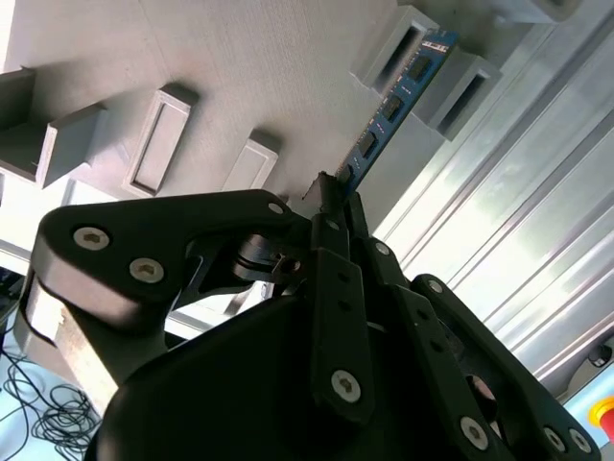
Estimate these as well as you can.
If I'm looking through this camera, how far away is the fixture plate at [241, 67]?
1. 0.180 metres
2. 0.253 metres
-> 1
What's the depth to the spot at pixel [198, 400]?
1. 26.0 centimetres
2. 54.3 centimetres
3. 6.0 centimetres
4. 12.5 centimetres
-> 3
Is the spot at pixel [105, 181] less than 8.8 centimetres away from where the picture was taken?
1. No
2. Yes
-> 1
